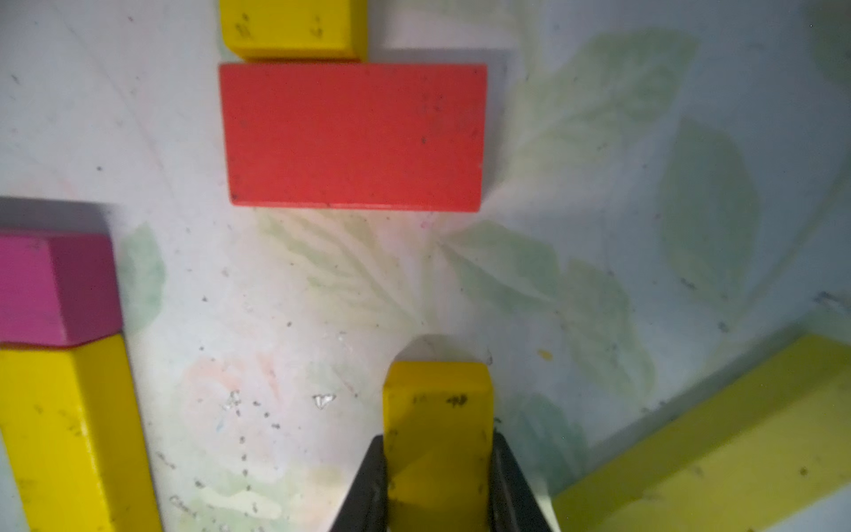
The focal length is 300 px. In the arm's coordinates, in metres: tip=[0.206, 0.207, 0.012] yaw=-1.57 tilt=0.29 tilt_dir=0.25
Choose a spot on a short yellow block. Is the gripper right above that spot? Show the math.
Short yellow block: at (439, 396)
Going straight down, the gripper lands at: (428, 443)
Offset right in the picture: about 0.003 m
Offset up in the picture: about 0.024 m
Picture right, in the arm's axes = (cos(yaw), sin(yaw)) = (cos(-1.57), sin(-1.57)) = (0.001, -1.000)
Picture up, in the arm's axes = (-sin(yaw), cos(yaw)) = (1.000, 0.001)
Move = offset right * picture right + offset up * picture up = 0.003 * (0.001, -1.000) + 0.024 * (1.000, 0.001) = (0.024, -0.003) m
Goal = tip + move = (0.206, 0.207) + (0.024, -0.003) = (0.230, 0.204) m
Length of the move = sqrt(0.024^2 + (-0.003)^2) = 0.024 m
Lined up (within 0.02 m)? 0.024 >= 0.02, so no
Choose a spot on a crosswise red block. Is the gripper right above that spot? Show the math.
Crosswise red block: at (344, 135)
Going straight down, the gripper lands at: (428, 443)
Offset right in the picture: about -0.019 m
Offset up in the picture: about 0.083 m
Picture right, in the arm's axes = (cos(yaw), sin(yaw)) = (cos(-1.57), sin(-1.57)) = (0.001, -1.000)
Picture up, in the arm's axes = (-sin(yaw), cos(yaw)) = (1.000, 0.001)
Move = offset right * picture right + offset up * picture up = -0.019 * (0.001, -1.000) + 0.083 * (1.000, 0.001) = (0.083, 0.019) m
Goal = tip + move = (0.206, 0.207) + (0.083, 0.019) = (0.289, 0.226) m
Length of the move = sqrt(0.083^2 + 0.019^2) = 0.085 m
Lined up (within 0.02 m)? 0.085 >= 0.02, so no
